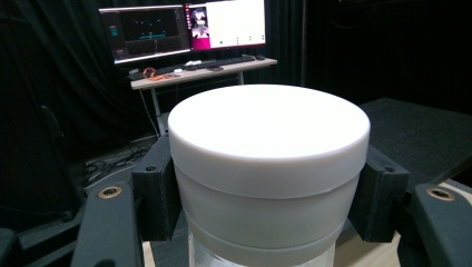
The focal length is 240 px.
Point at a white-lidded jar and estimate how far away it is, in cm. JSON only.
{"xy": [267, 167], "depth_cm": 5.6}
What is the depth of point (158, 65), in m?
1.806
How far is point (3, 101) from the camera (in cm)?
110.8
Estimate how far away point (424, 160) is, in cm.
26.3
